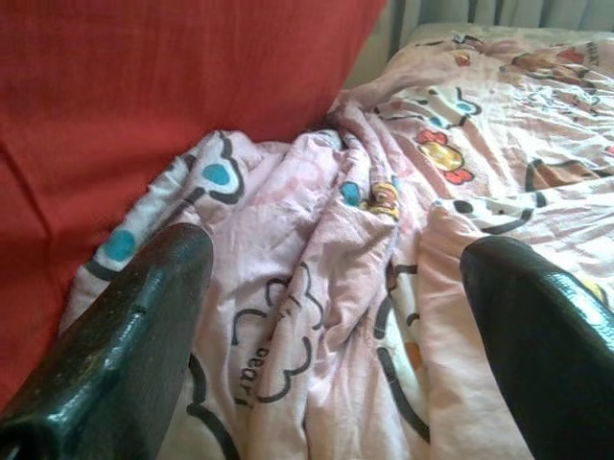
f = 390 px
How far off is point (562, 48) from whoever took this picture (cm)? Its depth is about 100.0 cm.
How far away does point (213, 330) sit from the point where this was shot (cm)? It's roughly 30.9 cm from the lens.
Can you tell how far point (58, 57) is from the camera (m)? It's 0.195 m away.
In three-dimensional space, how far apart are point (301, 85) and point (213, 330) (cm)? Looks like 37.3 cm.
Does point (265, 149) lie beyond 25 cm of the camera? Yes
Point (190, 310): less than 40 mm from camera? No
